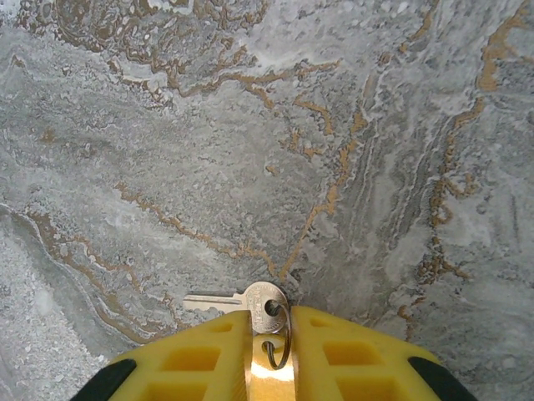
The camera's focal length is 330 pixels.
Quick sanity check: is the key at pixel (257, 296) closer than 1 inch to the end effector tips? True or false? true
